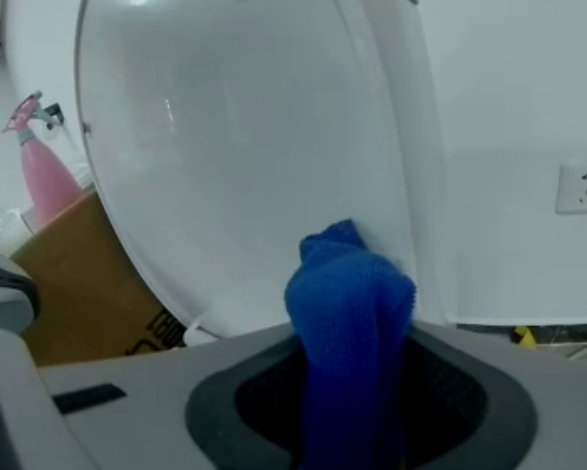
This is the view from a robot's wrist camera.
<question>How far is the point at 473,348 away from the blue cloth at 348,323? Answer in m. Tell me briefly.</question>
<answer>About 0.042 meters, straight-line.</answer>
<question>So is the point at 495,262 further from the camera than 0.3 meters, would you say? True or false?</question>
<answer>True.</answer>
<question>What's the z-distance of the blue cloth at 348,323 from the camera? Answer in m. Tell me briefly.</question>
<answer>About 0.074 meters.</answer>
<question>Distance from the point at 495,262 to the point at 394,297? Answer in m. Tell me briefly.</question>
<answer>Just about 0.423 meters.</answer>
